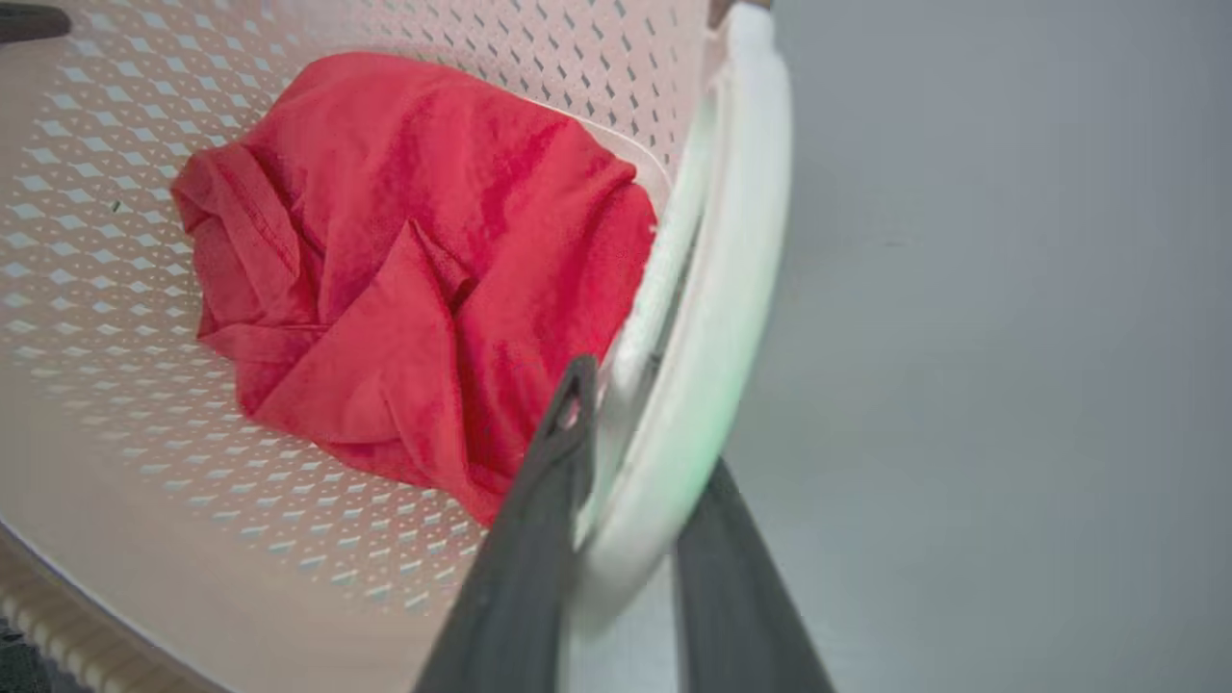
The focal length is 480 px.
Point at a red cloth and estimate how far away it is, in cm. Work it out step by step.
Location: (417, 219)
Opposite edges: (310, 438), (481, 81)
Size in the image = sqrt((481 - 310)^2 + (438 - 81)^2) = 396 px
Physical size: about 17.8 cm
Depth = focal length * physical size / size in the image = 480 * 17.8 / 396 = 21.6 cm
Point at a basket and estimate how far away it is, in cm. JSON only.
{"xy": [151, 473], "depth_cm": 17.3}
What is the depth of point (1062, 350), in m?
0.206
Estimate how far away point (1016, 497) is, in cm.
20.7
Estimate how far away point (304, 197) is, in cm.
23.0
